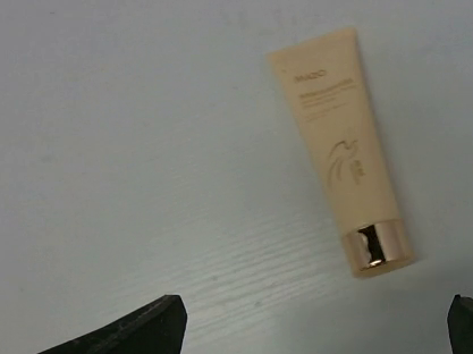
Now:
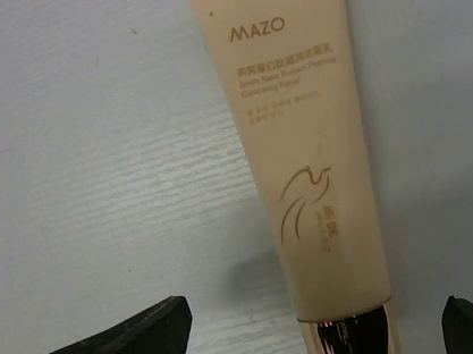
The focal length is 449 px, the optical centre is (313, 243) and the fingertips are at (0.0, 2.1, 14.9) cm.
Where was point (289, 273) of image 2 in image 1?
[332, 203]
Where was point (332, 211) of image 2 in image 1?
[360, 163]
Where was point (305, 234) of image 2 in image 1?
[344, 177]
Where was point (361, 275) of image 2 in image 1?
[381, 199]
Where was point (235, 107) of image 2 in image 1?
[298, 114]
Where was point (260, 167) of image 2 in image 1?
[314, 144]
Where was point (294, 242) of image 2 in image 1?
[337, 183]
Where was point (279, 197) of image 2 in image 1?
[326, 159]
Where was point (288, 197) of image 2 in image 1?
[332, 158]
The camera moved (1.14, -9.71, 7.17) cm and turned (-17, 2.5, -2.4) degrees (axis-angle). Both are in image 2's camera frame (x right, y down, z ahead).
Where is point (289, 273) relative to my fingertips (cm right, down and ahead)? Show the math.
Match in image 1: (332, 203)
Lens distortion: small
Without the rotation = (332, 203) rotated by (17, -2.5, 2.4) degrees = (318, 61)
Disparity in y = 61 − 273 = -212 px
Pixels from centre = 61 − 243 = -182 px
Depth = (focal length × move down − pixels from centre × move ahead) / disparity = (449 × (-9.71) − (-182) × 7.17) / (-212) = (-4359.79 − (-1304.94)) / (-212) = -3054.85 / (-212) = 14.4 cm
Right of the camera = (x − centre x) × depth / focal length = (289 − 313) × 14.4 / 449 = -0.8 cm
Down from the camera = (y − centre y) × depth / focal length = (273 − 243) × 14.4 / 449 = 1.0 cm
From the fingertips = (right, down, depth) − fingertips = (-0.8, 1.0, 14.4) − (0.0, 2.1, 14.9) = (-0.8, -1.1, -0.5) cm
Would the fingertips close on that exact spot? maybe
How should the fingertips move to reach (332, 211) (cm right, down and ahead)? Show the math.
Match in image 1: (360, 163)
Lens distortion: small
Without the rotation = (360, 163) rotated by (17, -2.5, 2.4) degrees = (351, 16)
Disparity in y = 16 − 211 = -195 px
Pixels from centre = 16 − 243 = -227 px
Depth = (focal length × move down − pixels from centre × move ahead) / disparity = (449 × (-9.71) − (-227) × 7.17) / (-195) = (-4359.79 − (-1627.59)) / (-195) = -2732.2 / (-195) = 14.0 cm
Right of the camera = (x − centre x) × depth / focal length = (332 − 313) × 14.0 / 449 = 0.6 cm
Down from the camera = (y − centre y) × depth / focal length = (211 − 243) × 14.0 / 449 = -1.0 cm
From the fingertips = (right, down, depth) − fingertips = (0.6, -1.0, 14.0) − (0.0, 2.1, 14.9) = (0.6, -3.1, -0.9) cm
Would the fingertips close on that exact spot? no
